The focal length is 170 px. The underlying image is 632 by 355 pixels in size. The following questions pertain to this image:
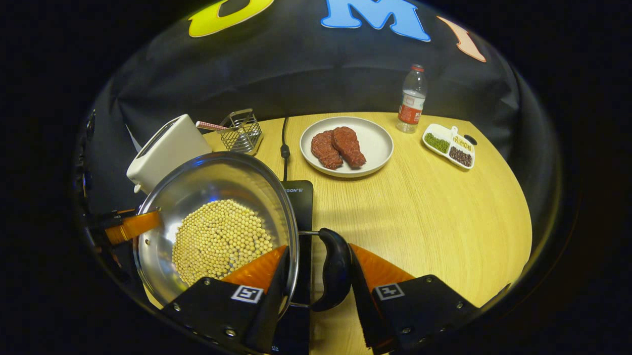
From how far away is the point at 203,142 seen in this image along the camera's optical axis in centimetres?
35.9

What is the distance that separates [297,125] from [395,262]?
0.456 m

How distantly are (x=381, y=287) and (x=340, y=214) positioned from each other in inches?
8.08

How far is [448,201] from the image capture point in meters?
0.238

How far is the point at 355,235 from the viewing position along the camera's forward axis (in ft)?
0.776

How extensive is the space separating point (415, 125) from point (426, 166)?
0.487ft

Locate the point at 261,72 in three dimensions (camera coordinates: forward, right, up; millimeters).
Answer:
(361, -157, 351)

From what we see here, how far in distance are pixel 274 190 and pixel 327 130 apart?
315mm

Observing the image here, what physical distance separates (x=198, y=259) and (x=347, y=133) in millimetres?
403

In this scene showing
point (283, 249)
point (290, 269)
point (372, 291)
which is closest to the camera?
point (372, 291)

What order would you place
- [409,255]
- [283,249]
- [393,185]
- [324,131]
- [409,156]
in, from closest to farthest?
[283,249], [409,255], [393,185], [409,156], [324,131]

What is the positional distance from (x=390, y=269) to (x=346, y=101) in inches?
20.31

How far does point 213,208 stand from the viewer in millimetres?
204

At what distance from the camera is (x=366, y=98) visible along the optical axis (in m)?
0.450

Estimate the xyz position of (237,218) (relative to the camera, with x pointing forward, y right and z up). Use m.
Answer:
(0.192, -0.104, -0.062)

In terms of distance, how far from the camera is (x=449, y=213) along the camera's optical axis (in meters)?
0.222

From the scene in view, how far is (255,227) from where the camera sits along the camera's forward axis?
0.601 ft

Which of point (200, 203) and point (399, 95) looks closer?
point (200, 203)

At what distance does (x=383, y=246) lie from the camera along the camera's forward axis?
21.6cm

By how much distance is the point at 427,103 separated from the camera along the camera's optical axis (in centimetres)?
41.7

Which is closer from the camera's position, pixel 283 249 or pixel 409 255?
pixel 283 249

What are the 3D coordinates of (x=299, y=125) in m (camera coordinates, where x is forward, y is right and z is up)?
(0.461, -0.048, 0.177)

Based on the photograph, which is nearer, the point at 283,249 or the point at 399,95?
the point at 283,249
